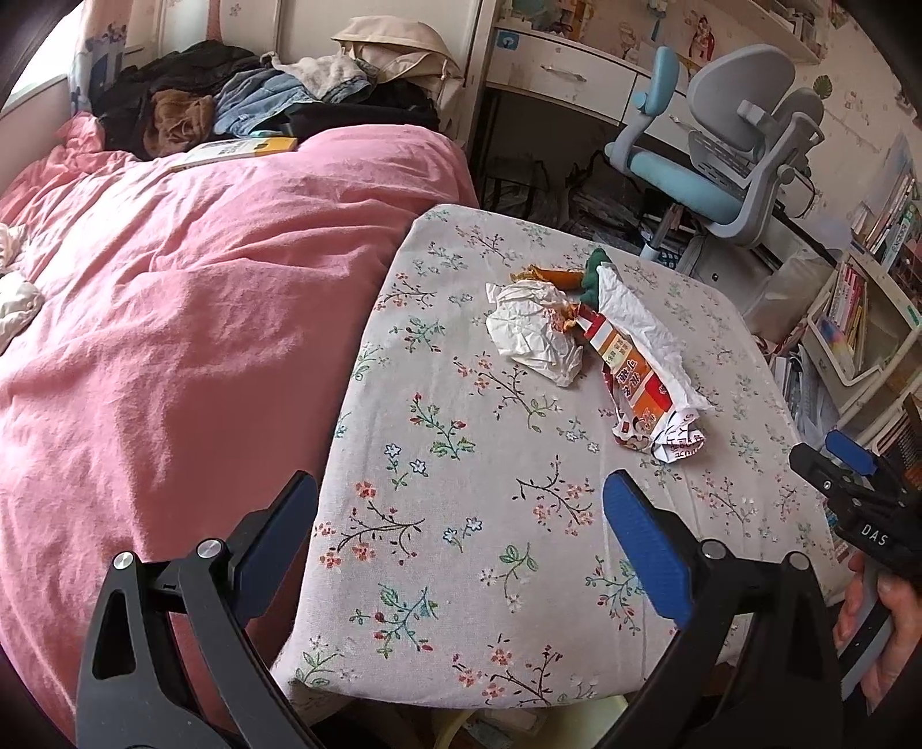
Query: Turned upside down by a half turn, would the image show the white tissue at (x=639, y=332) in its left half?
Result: Yes.
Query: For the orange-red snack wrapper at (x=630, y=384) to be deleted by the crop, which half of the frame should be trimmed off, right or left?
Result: Right.
